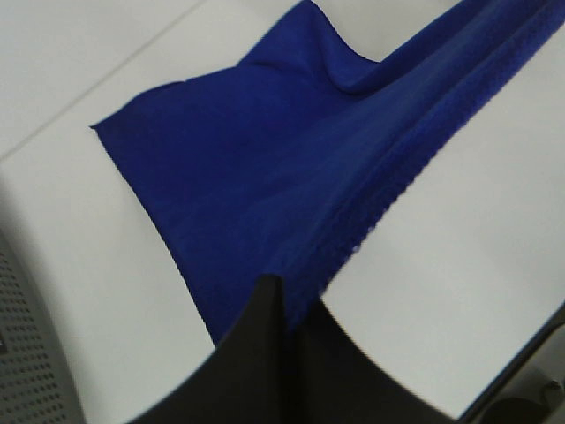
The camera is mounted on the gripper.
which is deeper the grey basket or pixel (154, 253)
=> Pixel (154, 253)
